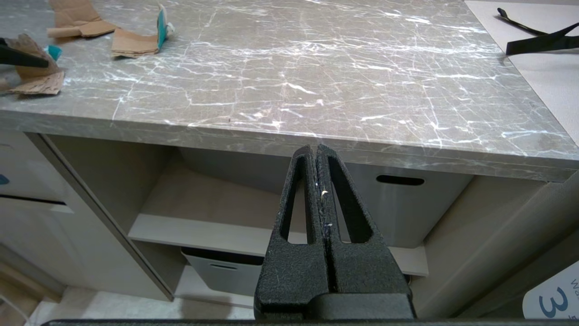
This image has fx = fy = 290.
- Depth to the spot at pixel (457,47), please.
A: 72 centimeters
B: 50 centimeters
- B
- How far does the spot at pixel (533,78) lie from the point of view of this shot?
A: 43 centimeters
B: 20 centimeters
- A
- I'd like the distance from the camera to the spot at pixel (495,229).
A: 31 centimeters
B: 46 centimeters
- B
